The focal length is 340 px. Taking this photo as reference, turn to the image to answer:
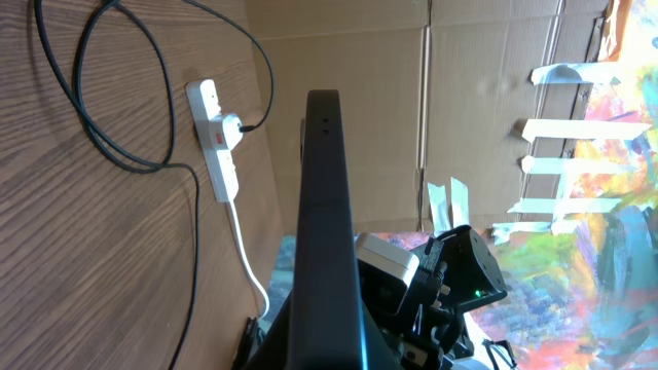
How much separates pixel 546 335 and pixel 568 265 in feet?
1.134

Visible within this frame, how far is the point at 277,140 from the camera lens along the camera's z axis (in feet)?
3.145

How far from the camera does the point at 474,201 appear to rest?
40.11 inches

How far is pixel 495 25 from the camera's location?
2.631ft

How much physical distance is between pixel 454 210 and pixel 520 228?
0.227 m

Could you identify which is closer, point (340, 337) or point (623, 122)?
point (340, 337)

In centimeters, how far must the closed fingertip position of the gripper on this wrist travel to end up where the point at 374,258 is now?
11.6

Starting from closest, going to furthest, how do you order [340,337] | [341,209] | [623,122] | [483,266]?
1. [340,337]
2. [341,209]
3. [483,266]
4. [623,122]

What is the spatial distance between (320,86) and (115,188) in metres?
0.639

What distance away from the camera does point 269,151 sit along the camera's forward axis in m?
0.960

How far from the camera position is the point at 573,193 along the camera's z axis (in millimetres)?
990

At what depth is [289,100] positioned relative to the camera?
0.908 meters

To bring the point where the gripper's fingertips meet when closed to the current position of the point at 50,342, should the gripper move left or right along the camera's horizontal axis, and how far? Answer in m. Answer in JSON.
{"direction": "left", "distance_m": 0.219}

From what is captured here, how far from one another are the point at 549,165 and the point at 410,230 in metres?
0.441

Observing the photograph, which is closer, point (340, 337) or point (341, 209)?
point (340, 337)

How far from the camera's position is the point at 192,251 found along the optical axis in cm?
49.2

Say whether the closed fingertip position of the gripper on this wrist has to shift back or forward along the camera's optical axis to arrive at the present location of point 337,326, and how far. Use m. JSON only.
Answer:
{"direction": "back", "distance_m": 0.032}

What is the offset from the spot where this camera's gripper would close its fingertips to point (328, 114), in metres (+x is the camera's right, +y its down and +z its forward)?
(0.000, -0.059, 0.025)

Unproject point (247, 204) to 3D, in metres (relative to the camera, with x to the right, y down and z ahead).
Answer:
(-0.183, 0.041, 0.741)

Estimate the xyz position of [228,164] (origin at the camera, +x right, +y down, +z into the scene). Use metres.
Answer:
(-0.176, -0.036, 0.583)

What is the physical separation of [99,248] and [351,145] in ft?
2.369

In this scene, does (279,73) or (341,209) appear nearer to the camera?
(341,209)

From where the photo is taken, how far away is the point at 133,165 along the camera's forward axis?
0.373 metres

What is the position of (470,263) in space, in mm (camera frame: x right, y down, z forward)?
(113, 63, 268)

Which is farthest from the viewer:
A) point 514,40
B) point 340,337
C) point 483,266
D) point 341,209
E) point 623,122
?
point 623,122

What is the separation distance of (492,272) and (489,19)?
2.443ft

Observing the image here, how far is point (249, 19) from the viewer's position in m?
0.826
